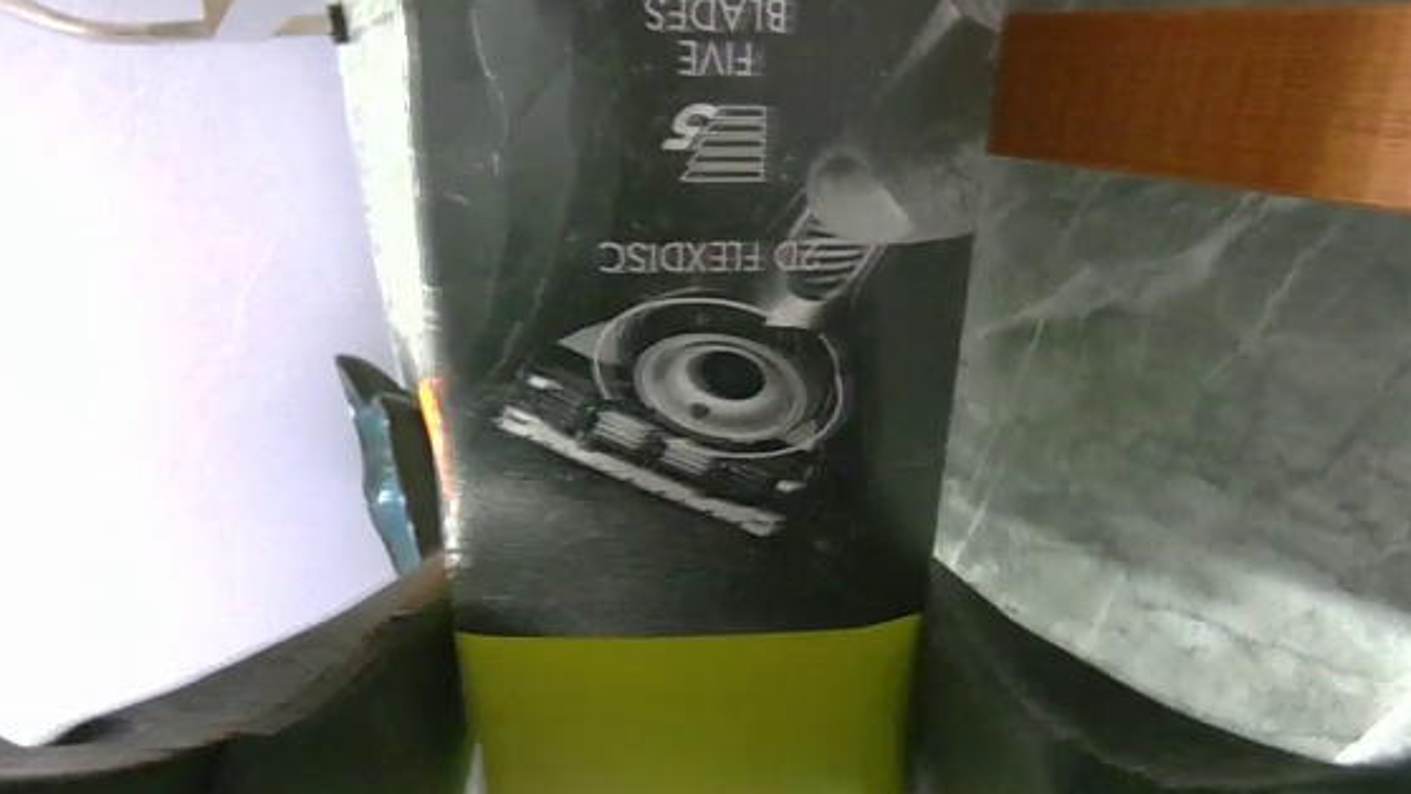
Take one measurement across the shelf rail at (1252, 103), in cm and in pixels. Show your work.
Physical span ≈ 2.0 cm
Edges: (1252, 8), (1252, 190)
Span in pixels = 190 - 8 = 182 px
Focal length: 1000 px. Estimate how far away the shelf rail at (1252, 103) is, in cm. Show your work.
Distance from the camera = focal length × physical span / span in pixels = 1000 × 2.0 / 182 = 11.0 cm
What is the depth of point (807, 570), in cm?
11.3
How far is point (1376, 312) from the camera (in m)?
0.13
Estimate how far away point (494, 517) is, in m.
0.11
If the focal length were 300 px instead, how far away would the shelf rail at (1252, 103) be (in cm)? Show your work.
Distance from the camera = focal length × physical span / span in pixels = 300 × 2.0 / 182 = 3.3 cm
